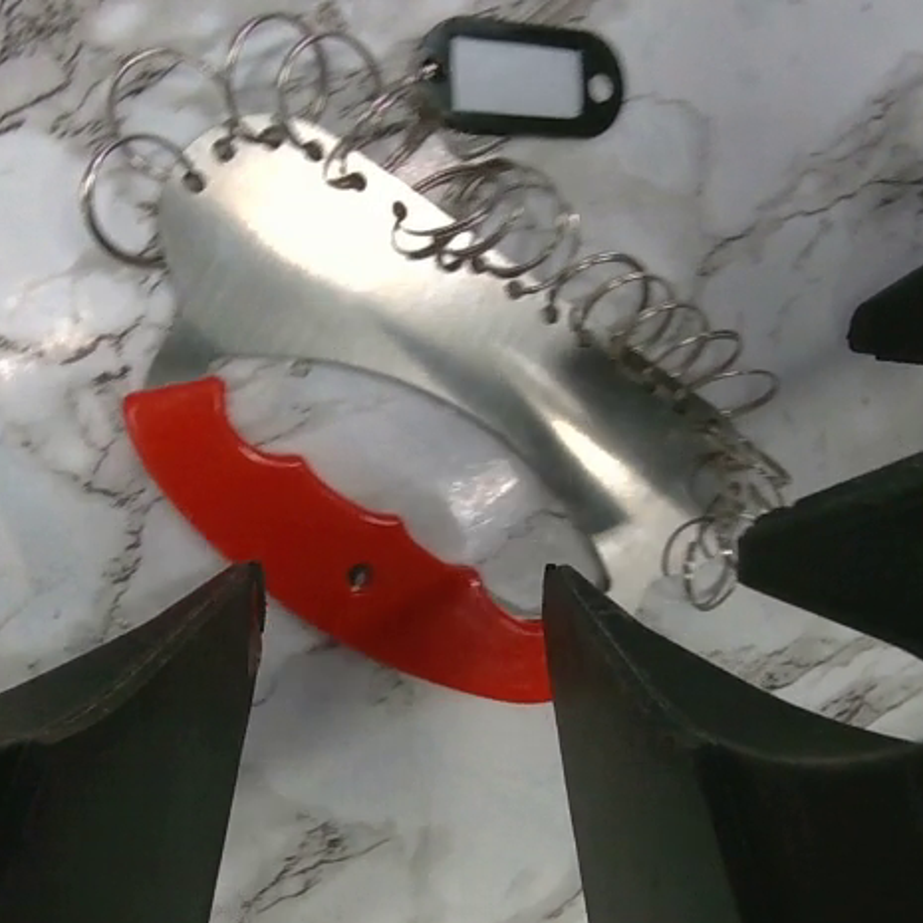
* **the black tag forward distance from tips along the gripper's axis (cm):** 9.1
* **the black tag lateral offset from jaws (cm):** 2.0 to the right
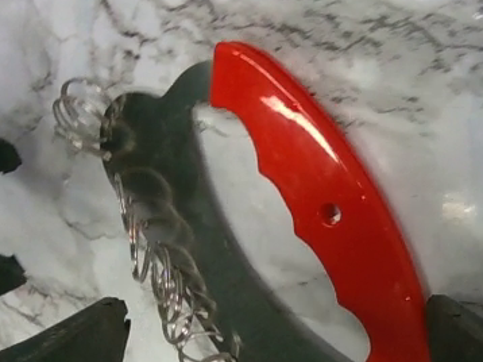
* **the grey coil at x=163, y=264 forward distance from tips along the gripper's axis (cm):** 4.3
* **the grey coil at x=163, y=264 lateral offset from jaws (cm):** 4.4 to the left
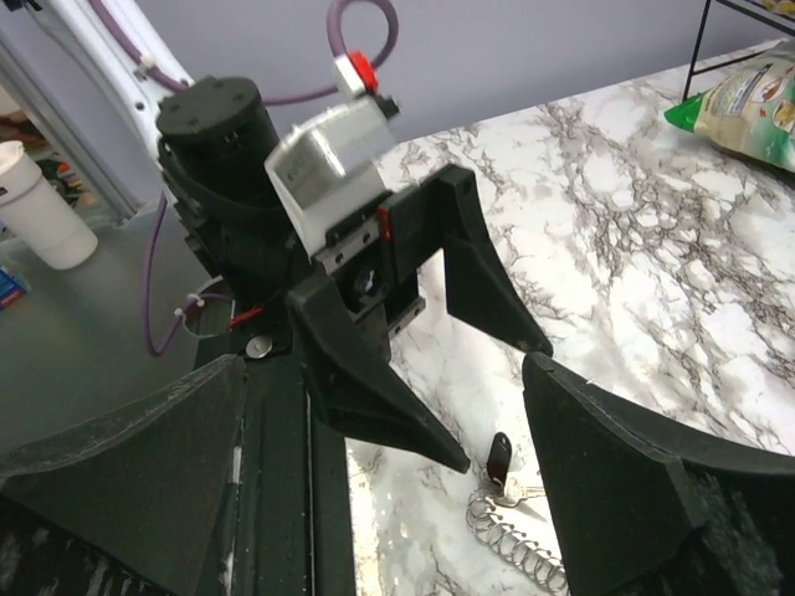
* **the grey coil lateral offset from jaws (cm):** 9.5 to the right
